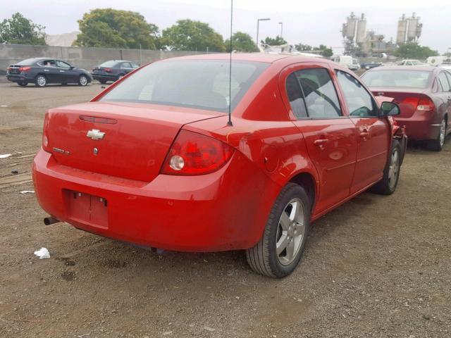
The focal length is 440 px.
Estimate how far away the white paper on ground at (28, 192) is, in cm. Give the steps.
Endpoints: (19, 192), (34, 192)
True size: about 16.5 cm
Size in pixels = 34 - 19 = 15 px
Distance from the camera = focal length * true size / size in pixels = 440 * 16.5 / 15 = 484.0 cm
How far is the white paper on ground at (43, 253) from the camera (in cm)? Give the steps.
Endpoints: (34, 253), (49, 253)
True size: about 12.2 cm
Size in pixels = 49 - 34 = 15 px
Distance from the camera = focal length * true size / size in pixels = 440 * 12.2 / 15 = 357.9 cm
